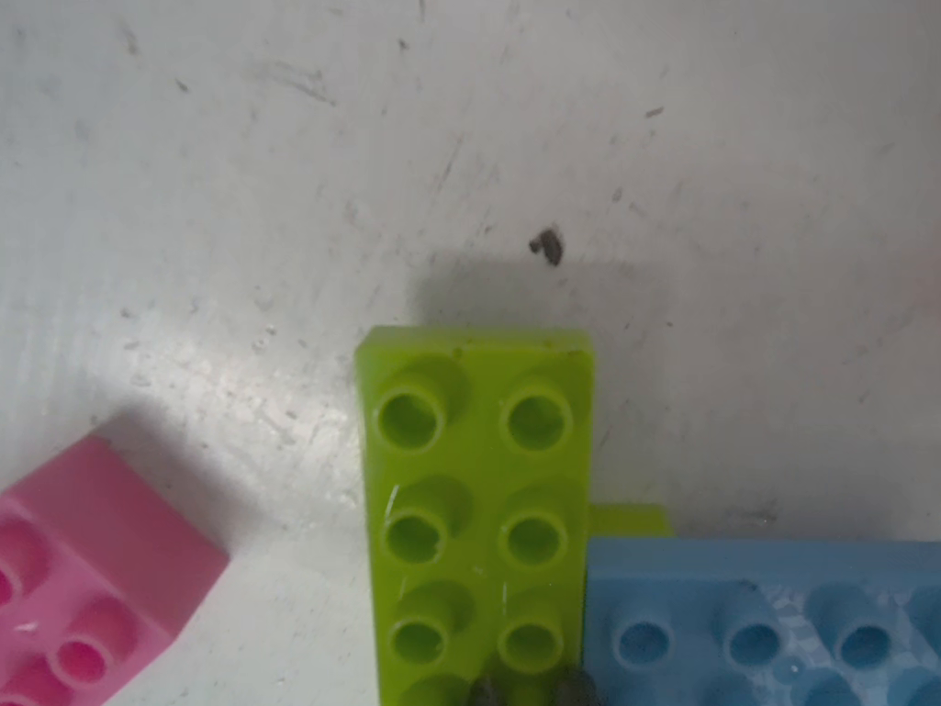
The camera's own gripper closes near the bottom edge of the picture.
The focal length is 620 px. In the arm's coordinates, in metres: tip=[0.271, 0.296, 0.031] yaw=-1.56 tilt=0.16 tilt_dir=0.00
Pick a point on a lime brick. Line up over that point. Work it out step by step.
Lime brick: at (475, 531)
Where the gripper would land: (495, 698)
Gap right in the picture ≈ -0.004 m
Gap up in the picture ≈ 0.029 m
Picture right, in the arm's axes = (cos(yaw), sin(yaw)) = (cos(-1.56), sin(-1.56)) = (0.011, -1.000)
Picture up, in the arm's axes = (-sin(yaw), cos(yaw)) = (1.000, 0.011)
Move = gap right · picture right + gap up · picture up = -0.004 · (0.011, -1.000) + 0.029 · (1.000, 0.011) = (0.029, 0.004) m
Target = tip + move = (0.271, 0.296) + (0.029, 0.004) = (0.300, 0.300) m
Distance to move = √(0.029² + 0.004²) = 0.029 m
Lined up to begin with (within 0.02 m)? 0.029 ≥ 0.02, so no
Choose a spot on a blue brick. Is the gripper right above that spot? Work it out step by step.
Blue brick: at (797, 646)
Where the gripper would land: (495, 698)
Gap right in the picture ≈ 0.043 m
Gap up in the picture ≈ 0.011 m
Picture right, in the arm's axes = (cos(yaw), sin(yaw)) = (cos(-1.56), sin(-1.56)) = (0.011, -1.000)
Picture up, in the arm's axes = (-sin(yaw), cos(yaw)) = (1.000, 0.011)
Move = gap right · picture right + gap up · picture up = 0.043 · (0.011, -1.000) + 0.011 · (1.000, 0.011) = (0.011, -0.043) m
Target = tip + move = (0.271, 0.296) + (0.011, -0.043) = (0.282, 0.253) m
Distance to move = √(0.011² + (-0.043)²) = 0.044 m
Lined up (within 0.02 m)? 0.044 ≥ 0.02, so no
